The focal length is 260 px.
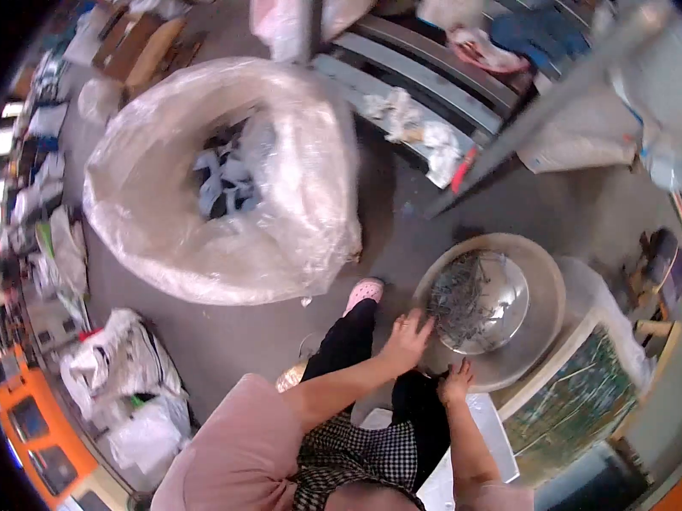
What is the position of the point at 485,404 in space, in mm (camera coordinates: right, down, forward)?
(500, 532, 719)

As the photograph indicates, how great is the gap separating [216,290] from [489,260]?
85.3 centimetres

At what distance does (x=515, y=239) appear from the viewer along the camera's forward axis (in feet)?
2.327

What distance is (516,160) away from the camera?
754 mm

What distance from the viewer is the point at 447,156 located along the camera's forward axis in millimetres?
513

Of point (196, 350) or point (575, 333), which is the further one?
point (196, 350)

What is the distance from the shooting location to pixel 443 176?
527 mm

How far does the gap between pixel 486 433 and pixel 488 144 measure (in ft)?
2.769

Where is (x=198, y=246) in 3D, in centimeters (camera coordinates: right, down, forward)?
(-37.2, -2.6, 61.1)

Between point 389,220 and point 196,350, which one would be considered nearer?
point 389,220

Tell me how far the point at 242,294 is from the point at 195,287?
118 mm

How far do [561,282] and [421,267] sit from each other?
0.504 m

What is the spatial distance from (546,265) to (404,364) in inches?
24.06

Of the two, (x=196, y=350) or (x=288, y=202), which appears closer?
(x=288, y=202)

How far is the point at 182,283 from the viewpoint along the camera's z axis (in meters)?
0.531

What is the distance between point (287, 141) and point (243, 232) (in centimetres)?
26.8

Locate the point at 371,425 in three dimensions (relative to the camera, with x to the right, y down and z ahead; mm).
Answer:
(108, 702, 912)

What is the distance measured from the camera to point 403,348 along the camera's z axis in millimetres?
467

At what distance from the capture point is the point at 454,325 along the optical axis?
2.826ft

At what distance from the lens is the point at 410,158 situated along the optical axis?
0.837 meters

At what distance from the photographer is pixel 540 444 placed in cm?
64.5
